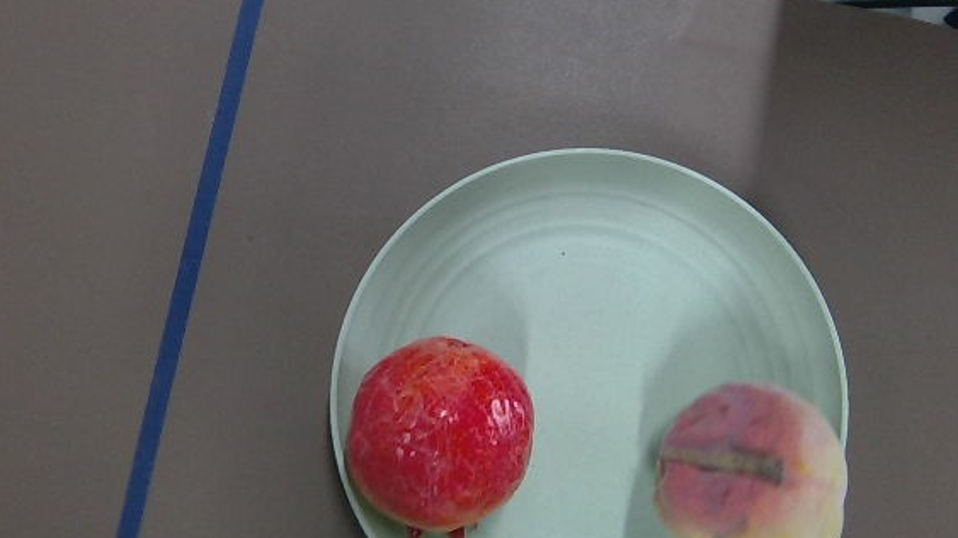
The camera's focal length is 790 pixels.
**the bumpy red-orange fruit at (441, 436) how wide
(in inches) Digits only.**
3.0

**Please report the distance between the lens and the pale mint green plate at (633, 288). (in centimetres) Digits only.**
37.7

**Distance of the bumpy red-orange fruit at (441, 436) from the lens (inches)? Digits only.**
11.7

